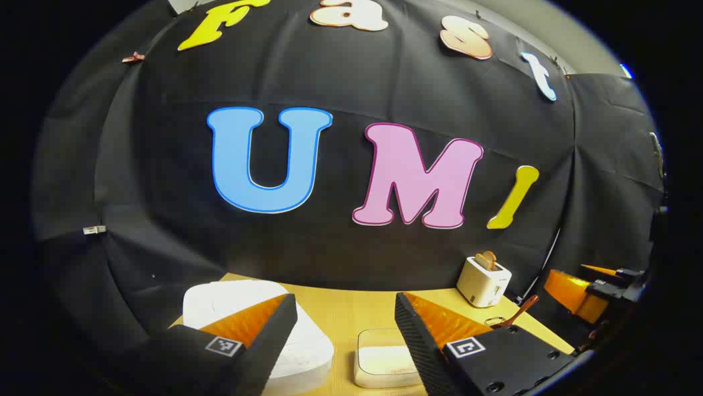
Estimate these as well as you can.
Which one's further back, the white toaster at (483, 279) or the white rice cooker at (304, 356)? I'd go with the white toaster.
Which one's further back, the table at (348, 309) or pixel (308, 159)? I'd go with the table at (348, 309).
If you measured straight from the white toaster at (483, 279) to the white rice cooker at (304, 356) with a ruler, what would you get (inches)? Estimated: 25.3 inches.
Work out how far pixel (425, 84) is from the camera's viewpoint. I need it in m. I'd estimate 0.473 meters.
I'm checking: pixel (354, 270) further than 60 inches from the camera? No.
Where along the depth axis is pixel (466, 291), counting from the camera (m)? It's 0.671 meters away.
